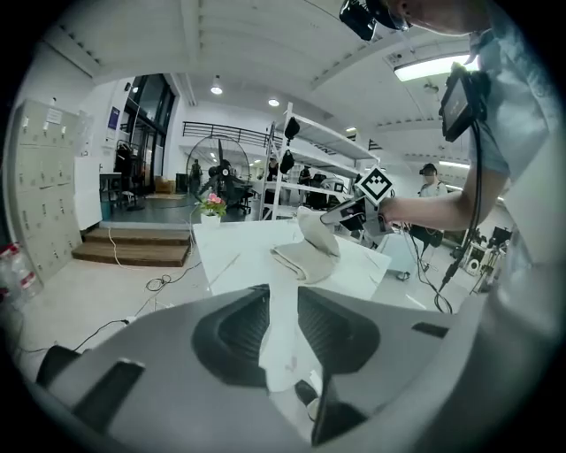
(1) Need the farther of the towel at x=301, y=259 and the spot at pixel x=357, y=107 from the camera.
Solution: the spot at pixel x=357, y=107
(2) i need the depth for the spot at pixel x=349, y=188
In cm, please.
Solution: ~273.9cm
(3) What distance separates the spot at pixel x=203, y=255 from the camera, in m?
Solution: ~0.366m
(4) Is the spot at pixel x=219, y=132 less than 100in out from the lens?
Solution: no
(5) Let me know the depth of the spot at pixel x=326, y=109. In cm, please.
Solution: ~202.5cm
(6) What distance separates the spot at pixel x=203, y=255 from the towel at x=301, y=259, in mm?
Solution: ~303mm
